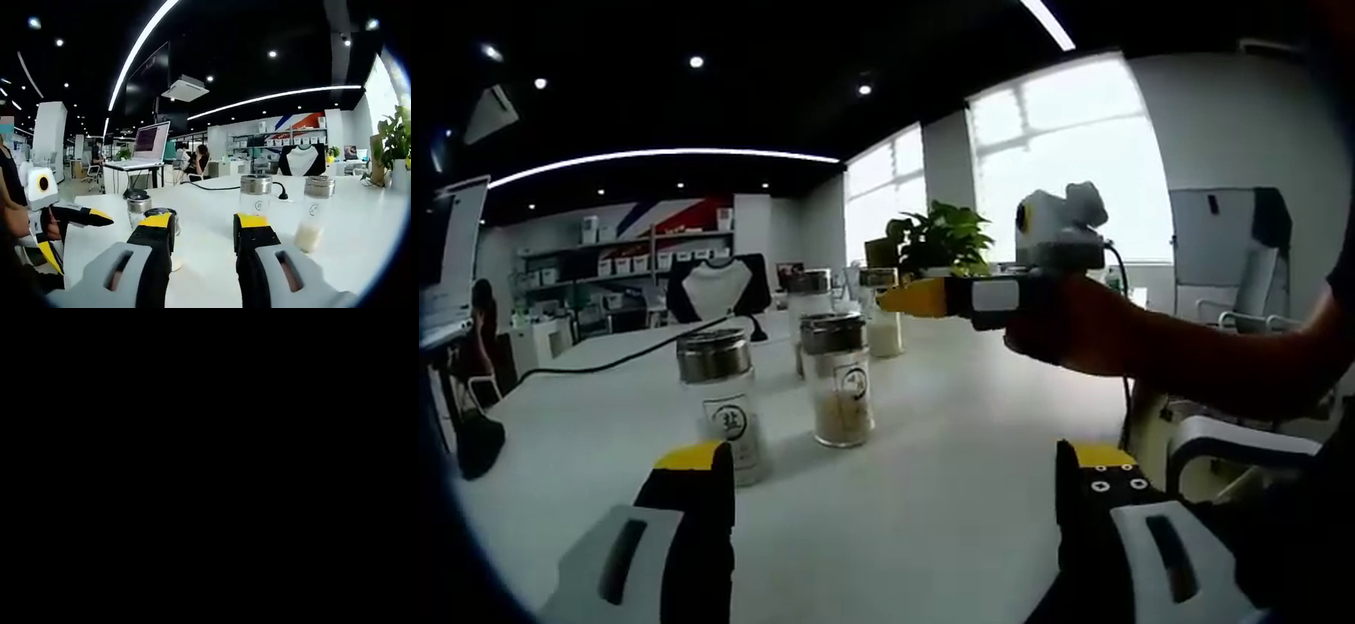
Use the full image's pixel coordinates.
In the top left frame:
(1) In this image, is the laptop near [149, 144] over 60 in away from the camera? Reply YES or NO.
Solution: NO
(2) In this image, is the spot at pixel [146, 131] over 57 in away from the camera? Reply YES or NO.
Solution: NO
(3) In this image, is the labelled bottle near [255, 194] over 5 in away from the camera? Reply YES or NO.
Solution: YES
